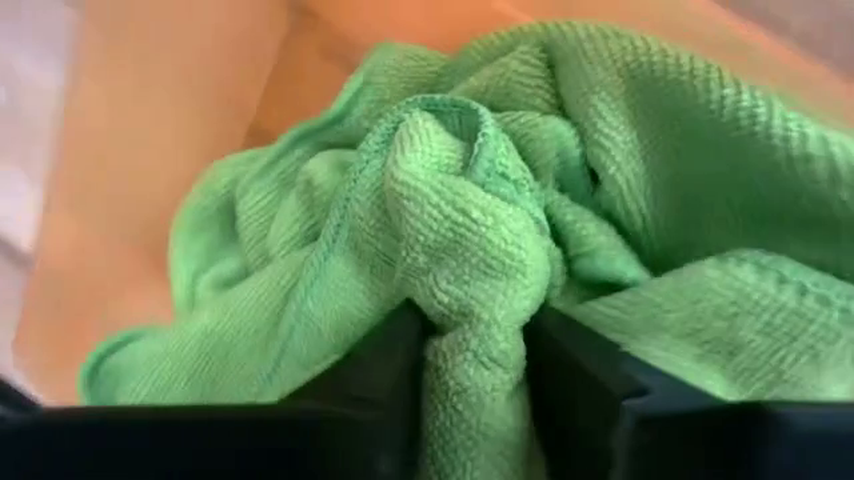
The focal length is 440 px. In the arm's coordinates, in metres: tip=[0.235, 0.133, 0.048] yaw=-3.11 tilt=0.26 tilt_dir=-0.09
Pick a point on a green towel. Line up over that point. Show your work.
Green towel: at (466, 228)
Going straight down, the gripper lands at: (474, 316)
Gap right in the image ≈ 0.000 m
Gap up in the image ≈ 0.027 m
Image right, in the arm's axes = (cos(yaw), sin(yaw)) = (cos(-3.11), sin(-3.11)) = (-1.000, -0.032)
Image up, in the arm's axes = (-sin(yaw), cos(yaw)) = (0.032, -1.000)
Move = gap right × image right + gap up × image up = 0.000 × (-1.000, -0.032) + 0.027 × (0.032, -1.000) = (0.001, -0.027) m
Target = tip + move = (0.235, 0.133) + (0.001, -0.027) = (0.236, 0.106) m
Length of the move = √(0.001² + (-0.027)²) = 0.027 m
Lined up to begin with (within 0.02 m)? 0.027 ≥ 0.02, so no
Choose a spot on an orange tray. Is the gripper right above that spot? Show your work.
Orange tray: at (147, 159)
Going straight down, the gripper lands at: (474, 316)
Gap right in the image ≈ -0.154 m
Gap up in the image ≈ 0.027 m
Image right, in the arm's axes = (cos(yaw), sin(yaw)) = (cos(-3.11), sin(-3.11)) = (-1.000, -0.032)
Image up, in the arm's axes = (-sin(yaw), cos(yaw)) = (0.032, -1.000)
Move = gap right × image right + gap up × image up = -0.154 × (-1.000, -0.032) + 0.027 × (0.032, -1.000) = (0.155, -0.022) m
Target = tip + move = (0.235, 0.133) + (0.155, -0.022) = (0.390, 0.111) m
Length of the move = √(0.155² + (-0.022)²) = 0.157 m
Lined up (within 0.02 m)? 0.157 ≥ 0.02, so no
